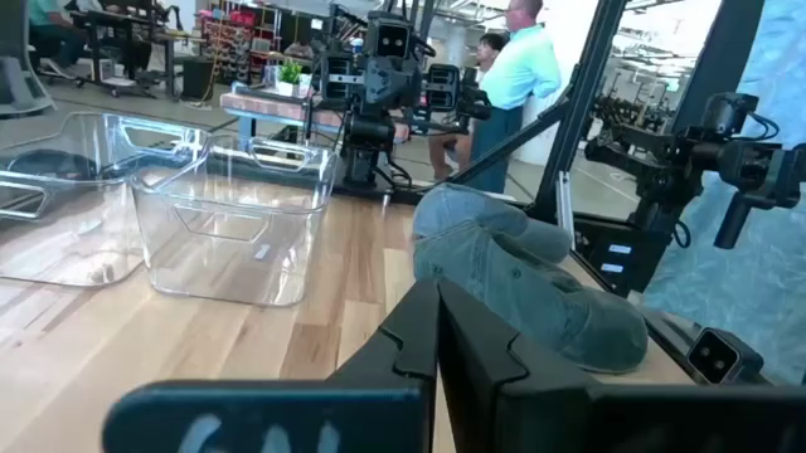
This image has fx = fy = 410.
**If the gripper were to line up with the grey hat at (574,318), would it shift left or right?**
The grey hat at (574,318)? right.

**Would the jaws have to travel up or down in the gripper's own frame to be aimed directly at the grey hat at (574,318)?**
The gripper should go down.

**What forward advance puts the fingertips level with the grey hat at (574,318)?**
10.0 inches in the pointing direction.

